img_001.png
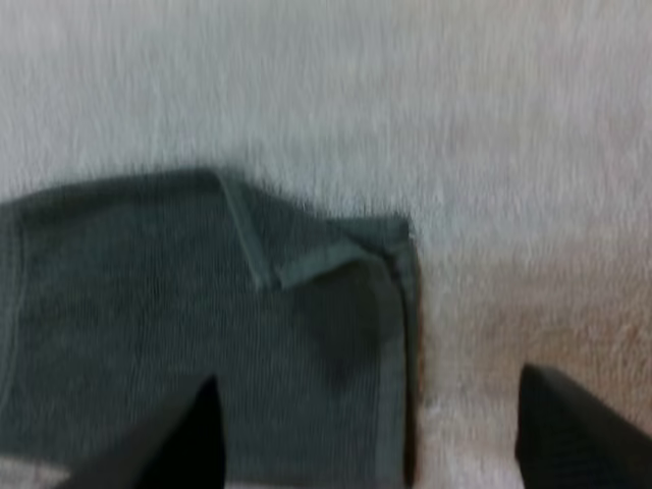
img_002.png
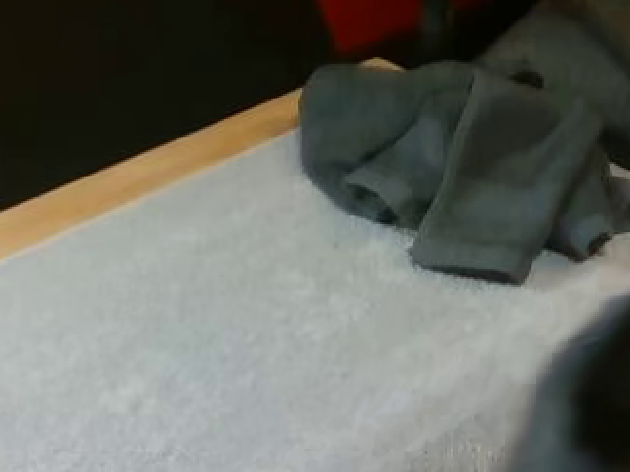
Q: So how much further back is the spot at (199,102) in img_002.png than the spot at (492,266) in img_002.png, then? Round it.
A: It's 33 centimeters deeper.
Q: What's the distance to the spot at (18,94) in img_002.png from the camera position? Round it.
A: About 91 centimeters from the camera.
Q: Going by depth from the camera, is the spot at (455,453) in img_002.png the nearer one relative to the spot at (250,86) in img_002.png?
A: yes
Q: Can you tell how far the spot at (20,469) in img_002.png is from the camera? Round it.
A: The camera is 58 centimeters from the spot at (20,469) in img_002.png.
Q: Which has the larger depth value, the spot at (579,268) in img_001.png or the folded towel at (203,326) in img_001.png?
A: The folded towel at (203,326) in img_001.png, by depth.
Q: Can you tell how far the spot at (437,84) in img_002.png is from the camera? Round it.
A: Roughly 77 centimeters from the viewpoint.
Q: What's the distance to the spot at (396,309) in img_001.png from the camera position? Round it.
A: The camera is 27 centimeters from the spot at (396,309) in img_001.png.
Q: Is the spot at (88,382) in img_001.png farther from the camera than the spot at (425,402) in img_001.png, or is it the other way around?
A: The spot at (88,382) in img_001.png, it's more distant.
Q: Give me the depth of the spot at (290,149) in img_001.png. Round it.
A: Looks like 30 centimeters.
